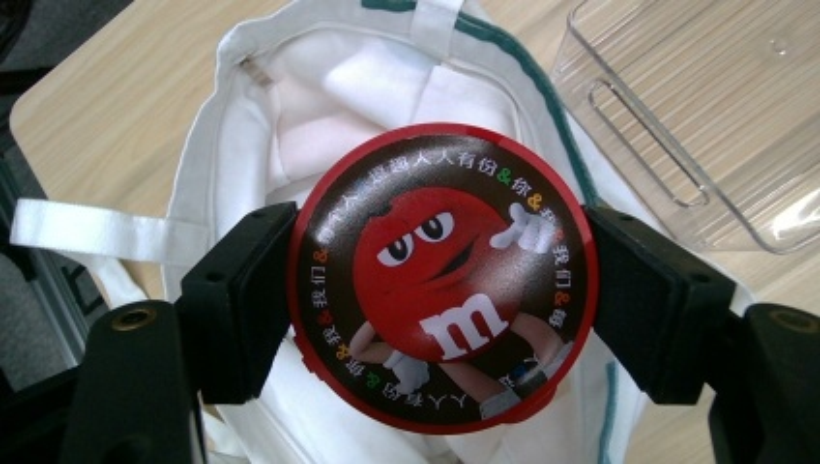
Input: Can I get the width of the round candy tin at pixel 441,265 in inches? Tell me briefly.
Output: Close to 2.6 inches.
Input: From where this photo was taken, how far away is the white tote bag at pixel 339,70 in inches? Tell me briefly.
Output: About 10.5 inches.
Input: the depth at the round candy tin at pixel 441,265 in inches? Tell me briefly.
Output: The round candy tin at pixel 441,265 sits about 3.5 inches away.
